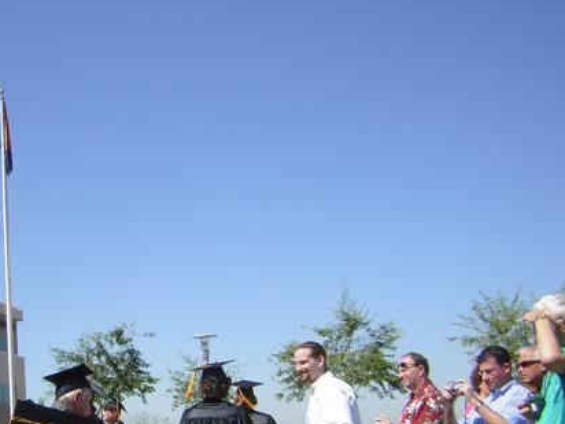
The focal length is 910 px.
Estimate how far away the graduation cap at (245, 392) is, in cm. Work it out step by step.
Opposite edges: (232, 385), (262, 385)
Actual span ≈ 23.9 cm
Apparent span = 262 - 232 = 30 px
Distance = focal length · actual span / apparent span = 910 · 23.9 / 30 = 725.0 cm
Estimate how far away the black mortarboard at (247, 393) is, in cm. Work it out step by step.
Opposite edges: (232, 385), (262, 385)
Actual span ≈ 23.9 cm
Apparent span = 262 - 232 = 30 px
Distance = focal length · actual span / apparent span = 910 · 23.9 / 30 = 725.0 cm
